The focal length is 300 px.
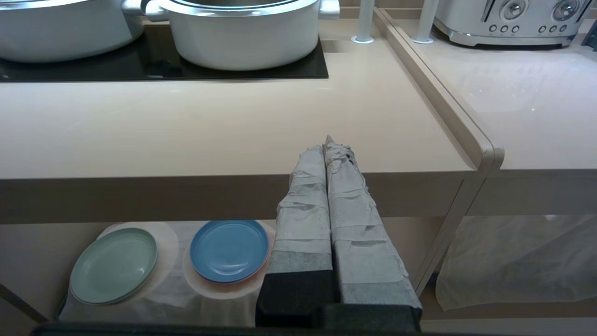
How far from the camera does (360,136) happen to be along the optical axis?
16.73 inches

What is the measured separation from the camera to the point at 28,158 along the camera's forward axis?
390mm

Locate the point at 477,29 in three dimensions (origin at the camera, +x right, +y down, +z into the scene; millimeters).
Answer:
(402, -316, 661)

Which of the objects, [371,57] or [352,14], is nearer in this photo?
[371,57]

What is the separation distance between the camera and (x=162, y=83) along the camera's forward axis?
550 mm

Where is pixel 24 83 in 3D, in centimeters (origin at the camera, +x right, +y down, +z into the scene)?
(-50.9, -16.3, 55.1)

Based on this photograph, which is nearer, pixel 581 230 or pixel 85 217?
pixel 85 217

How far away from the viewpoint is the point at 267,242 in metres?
0.75

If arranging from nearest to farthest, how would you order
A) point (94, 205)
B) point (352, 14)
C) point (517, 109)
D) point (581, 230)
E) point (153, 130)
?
1. point (94, 205)
2. point (153, 130)
3. point (517, 109)
4. point (581, 230)
5. point (352, 14)

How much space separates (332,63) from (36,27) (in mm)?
567

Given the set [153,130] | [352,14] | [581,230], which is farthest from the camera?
[352,14]

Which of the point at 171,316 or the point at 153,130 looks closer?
the point at 153,130

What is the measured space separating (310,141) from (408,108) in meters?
0.18

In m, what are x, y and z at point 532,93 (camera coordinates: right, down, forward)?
(0.420, -0.139, 0.529)

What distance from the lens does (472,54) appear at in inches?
25.96

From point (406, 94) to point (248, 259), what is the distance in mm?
511

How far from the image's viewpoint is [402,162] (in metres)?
0.38

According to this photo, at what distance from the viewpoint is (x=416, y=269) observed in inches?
21.90

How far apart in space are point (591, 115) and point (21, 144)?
33.59 inches

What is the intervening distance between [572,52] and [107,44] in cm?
103.6

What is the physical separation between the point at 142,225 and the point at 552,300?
3.481 ft

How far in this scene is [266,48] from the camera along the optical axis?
55.1cm

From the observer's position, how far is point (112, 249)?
2.458 feet
